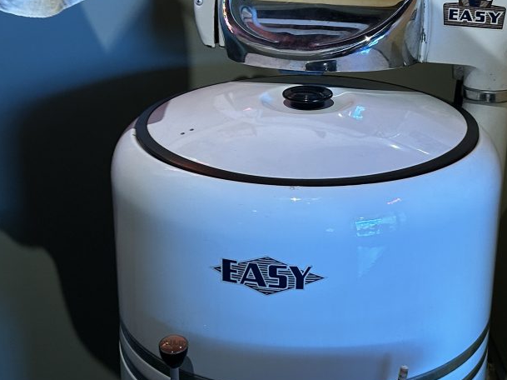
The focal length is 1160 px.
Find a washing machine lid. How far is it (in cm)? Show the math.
Pixel: (306, 132)
Edges: (135, 127), (478, 132)
Apparent span = sqrt((478 - 135)^2 + (132 - 127)^2) = 343 px
True span: about 53.4 cm
Distance from the camera = focal length * true span / apparent span = 1160 * 53.4 / 343 = 180.6 cm
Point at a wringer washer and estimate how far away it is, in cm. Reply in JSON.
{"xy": [327, 171], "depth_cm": 167.1}
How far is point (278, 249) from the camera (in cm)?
163.3
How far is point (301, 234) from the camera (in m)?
1.624
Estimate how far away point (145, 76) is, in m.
2.467
